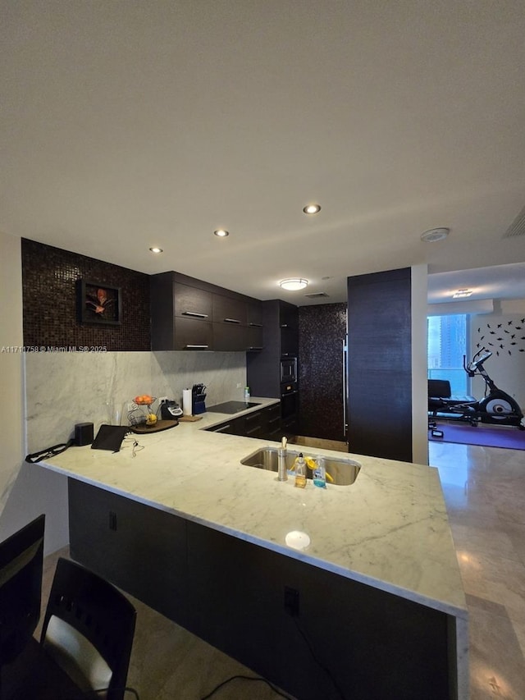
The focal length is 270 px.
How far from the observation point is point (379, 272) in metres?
2.80

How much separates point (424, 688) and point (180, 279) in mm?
2980

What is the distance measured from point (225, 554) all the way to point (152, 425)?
1.50 metres

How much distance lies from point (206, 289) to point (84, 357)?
141 cm

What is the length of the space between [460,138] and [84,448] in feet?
9.18

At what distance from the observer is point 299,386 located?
4625 millimetres

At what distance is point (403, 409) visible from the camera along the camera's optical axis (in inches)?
105

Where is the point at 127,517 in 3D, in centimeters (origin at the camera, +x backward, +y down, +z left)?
(-169, 105, 84)

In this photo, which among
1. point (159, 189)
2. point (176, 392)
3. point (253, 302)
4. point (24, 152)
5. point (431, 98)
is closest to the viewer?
point (431, 98)

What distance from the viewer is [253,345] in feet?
12.9

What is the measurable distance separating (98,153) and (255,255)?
1349 mm

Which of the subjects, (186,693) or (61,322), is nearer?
(186,693)

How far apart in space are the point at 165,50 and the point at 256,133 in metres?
0.38

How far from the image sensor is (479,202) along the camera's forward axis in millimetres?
1494

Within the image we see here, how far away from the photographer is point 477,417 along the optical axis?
18.0ft

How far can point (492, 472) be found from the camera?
11.3ft

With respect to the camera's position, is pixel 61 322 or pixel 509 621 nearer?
pixel 509 621

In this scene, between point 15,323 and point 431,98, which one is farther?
point 15,323

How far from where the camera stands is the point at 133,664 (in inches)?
53.5

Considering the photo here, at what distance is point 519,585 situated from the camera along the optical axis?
1.79m

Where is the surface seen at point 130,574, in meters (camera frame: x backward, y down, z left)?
(-1.70, 1.42, 0.84)

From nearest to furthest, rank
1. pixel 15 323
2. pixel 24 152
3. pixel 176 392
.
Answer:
pixel 24 152
pixel 15 323
pixel 176 392

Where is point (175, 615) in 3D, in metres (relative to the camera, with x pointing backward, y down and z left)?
(-1.51, 1.48, 0.48)
